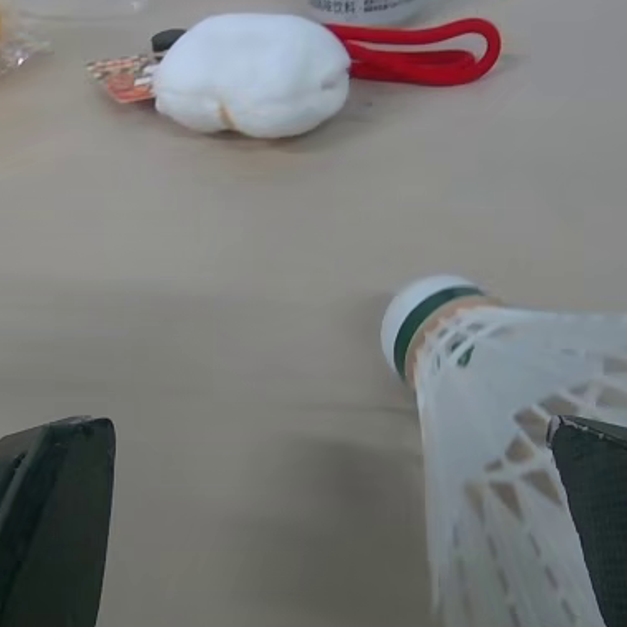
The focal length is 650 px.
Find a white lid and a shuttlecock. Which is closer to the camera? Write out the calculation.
White lid: pixel (437, 285), depth ≈ 15.7 cm
Shuttlecock: pixel (263, 76), depth ≈ 22.7 cm
Compare the depths: 15.7 < 22.7
Closer to the camera: white lid
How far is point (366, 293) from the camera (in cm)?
17.5
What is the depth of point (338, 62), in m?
0.23
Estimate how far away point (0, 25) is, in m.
0.30
